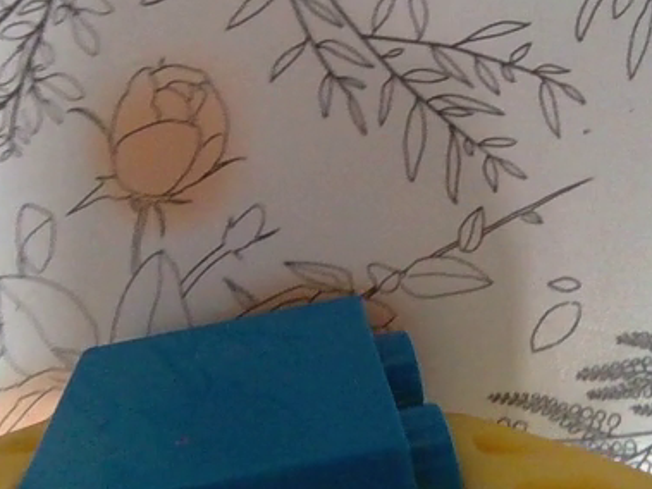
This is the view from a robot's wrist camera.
The z-distance from the camera to the blue brick at pixel (215, 451) is 70 mm.
Pixel (233, 259) appears at a camera distance of 95 mm.
The photo places the flowered tablecloth at pixel (422, 2) at a depth of 84 mm.
Going straight from the blue brick at pixel (215, 451) to pixel (541, 243) covers 52 mm.
In the real scene, the flowered tablecloth at pixel (422, 2) and pixel (188, 477) are separated by 62 mm, point to point.
Of pixel (188, 477) and pixel (203, 171), the shallower in depth is pixel (188, 477).
In the real scene, pixel (203, 171) and pixel (584, 210) are separated by 51 mm, point to point.
Seen from the camera, pixel (245, 92) lies at a depth of 88 mm.
